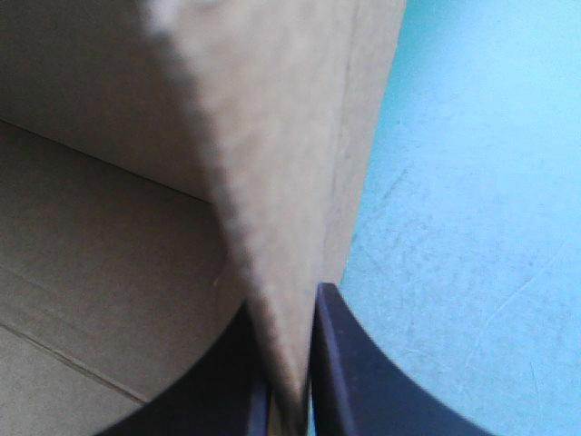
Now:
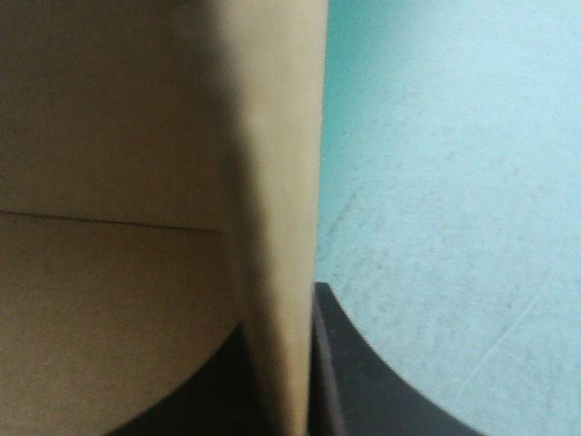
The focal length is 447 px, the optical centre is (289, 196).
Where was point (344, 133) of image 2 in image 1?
[398, 122]
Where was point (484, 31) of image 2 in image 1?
[520, 50]
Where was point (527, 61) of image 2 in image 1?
[556, 77]
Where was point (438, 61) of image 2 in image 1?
[480, 71]
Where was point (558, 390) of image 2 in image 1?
[567, 329]
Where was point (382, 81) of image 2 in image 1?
[432, 84]
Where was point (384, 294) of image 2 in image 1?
[428, 247]
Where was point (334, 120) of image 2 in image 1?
[390, 111]
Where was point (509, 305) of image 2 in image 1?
[531, 263]
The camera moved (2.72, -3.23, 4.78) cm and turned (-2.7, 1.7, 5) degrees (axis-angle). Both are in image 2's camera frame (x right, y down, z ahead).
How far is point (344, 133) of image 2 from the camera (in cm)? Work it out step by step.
Match in image 1: (398, 122)
Lens distortion: small
Without the rotation = (398, 122) rotated by (2.7, -1.7, -5) degrees = (377, 92)
Parallax in y = 92 - 133 = -41 px
Pixels from centre = 92 - 196 = -104 px
Depth = (focal length · move down - pixels from centre · move ahead) / parallax = (447 · (-3.23) - (-104) · 4.78) / (-41) = (-1443.81 - (-497.12)) / (-41) = -946.69 / (-41) = 23.1 cm
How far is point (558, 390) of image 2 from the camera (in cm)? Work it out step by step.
Match in image 1: (567, 329)
Lens distortion: small
Without the rotation = (567, 329) rotated by (2.7, -1.7, -5) degrees = (555, 281)
Parallax in y = 281 - 390 = -109 px
Pixels from centre = 281 - 196 = 85 px
Depth = (focal length · move down - pixels from centre · move ahead) / parallax = (447 · (-3.23) - 85 · 4.78) / (-109) = (-1443.81 - 406.3) / (-109) = -1850.11 / (-109) = 17.0 cm
